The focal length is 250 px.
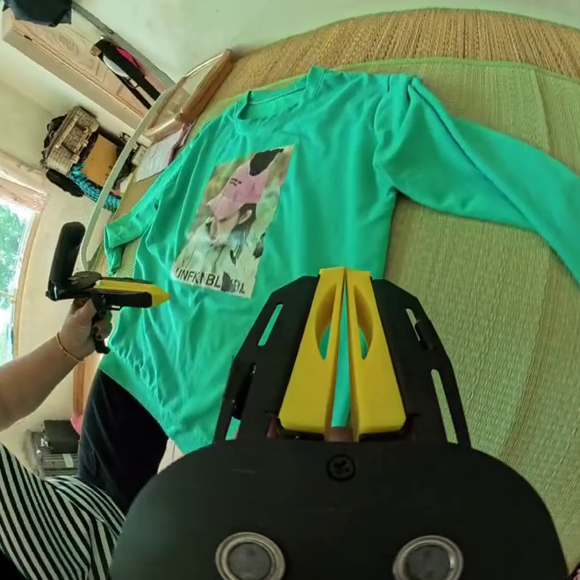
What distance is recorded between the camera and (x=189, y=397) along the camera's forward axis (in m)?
0.316

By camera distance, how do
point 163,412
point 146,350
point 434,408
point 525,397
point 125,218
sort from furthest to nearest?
point 125,218 → point 146,350 → point 163,412 → point 525,397 → point 434,408

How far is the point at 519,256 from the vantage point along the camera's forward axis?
14.9 centimetres

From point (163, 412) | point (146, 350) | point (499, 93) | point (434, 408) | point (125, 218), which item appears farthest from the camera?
point (125, 218)

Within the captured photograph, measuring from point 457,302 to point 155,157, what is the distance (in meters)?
0.853

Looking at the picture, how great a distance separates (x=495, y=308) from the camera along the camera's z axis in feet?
0.512

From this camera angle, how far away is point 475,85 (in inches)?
7.38

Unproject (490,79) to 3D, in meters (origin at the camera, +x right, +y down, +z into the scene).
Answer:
(0.250, -0.284, 0.174)

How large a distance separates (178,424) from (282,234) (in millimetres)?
302

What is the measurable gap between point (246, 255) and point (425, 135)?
26.2 centimetres

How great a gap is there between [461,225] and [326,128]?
0.234 meters

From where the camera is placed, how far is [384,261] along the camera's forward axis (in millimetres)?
221

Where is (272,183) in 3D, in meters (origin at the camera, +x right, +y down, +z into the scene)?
(-0.029, -0.150, 0.334)

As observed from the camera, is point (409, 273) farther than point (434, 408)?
Yes

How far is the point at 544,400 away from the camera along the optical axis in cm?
11.4

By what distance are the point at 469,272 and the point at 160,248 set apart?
0.510 metres

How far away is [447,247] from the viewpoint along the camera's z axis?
0.623ft

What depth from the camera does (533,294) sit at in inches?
5.41

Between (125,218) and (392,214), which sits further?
(125,218)

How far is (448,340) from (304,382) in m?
0.164

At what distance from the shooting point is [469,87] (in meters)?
0.192

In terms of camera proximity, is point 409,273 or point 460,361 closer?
point 460,361

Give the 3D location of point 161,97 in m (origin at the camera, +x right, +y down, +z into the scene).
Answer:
(-0.550, -0.728, 0.736)
